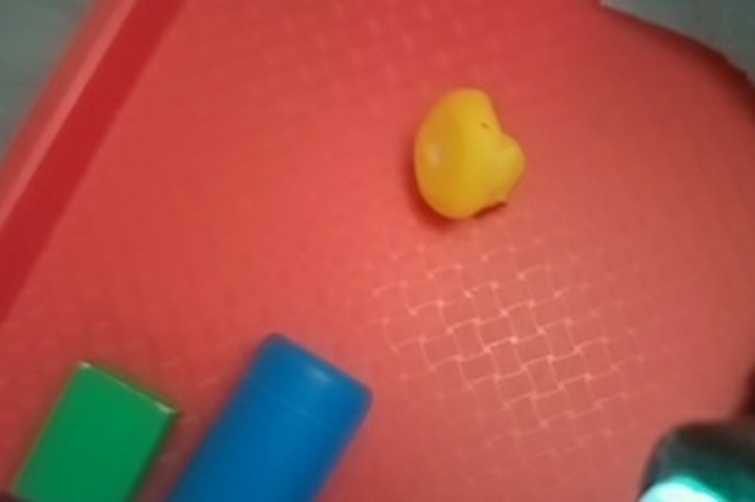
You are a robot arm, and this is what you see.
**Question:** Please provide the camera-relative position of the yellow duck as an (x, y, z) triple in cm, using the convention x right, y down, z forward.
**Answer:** [2.5, -2.9, 19.7]

